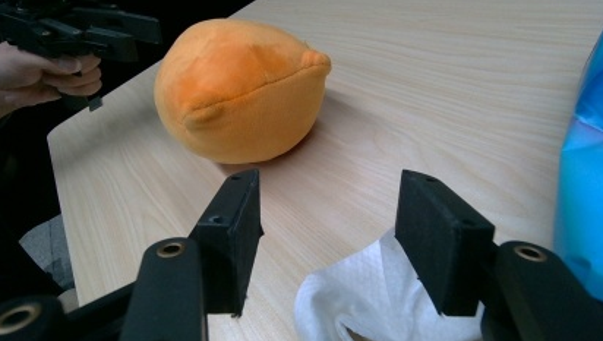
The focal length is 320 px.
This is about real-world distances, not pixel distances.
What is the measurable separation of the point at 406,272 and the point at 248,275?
0.342ft

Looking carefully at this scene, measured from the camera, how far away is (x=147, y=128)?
0.40m

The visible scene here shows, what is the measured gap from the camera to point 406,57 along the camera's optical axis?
311 millimetres

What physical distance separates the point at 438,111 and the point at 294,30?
28.6cm

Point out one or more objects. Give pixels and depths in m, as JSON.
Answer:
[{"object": "plush", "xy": [239, 90], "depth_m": 0.201}, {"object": "tissue", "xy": [362, 302], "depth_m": 0.159}]

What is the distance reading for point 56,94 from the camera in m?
0.34

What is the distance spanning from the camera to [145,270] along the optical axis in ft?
0.20

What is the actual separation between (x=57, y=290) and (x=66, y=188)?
0.686 feet

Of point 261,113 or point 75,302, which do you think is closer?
point 261,113

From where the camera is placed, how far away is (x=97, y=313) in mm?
61

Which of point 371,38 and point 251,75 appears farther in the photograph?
point 371,38

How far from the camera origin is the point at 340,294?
0.515 feet

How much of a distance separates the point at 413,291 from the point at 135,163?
310mm

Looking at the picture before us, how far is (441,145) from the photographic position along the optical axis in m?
0.22

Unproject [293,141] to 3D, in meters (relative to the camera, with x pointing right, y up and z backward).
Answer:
(-0.006, 0.023, -0.247)

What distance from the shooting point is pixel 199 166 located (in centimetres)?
30.2

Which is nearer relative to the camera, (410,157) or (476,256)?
(476,256)

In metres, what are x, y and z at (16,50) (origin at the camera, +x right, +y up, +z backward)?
(-0.271, 0.114, -0.298)
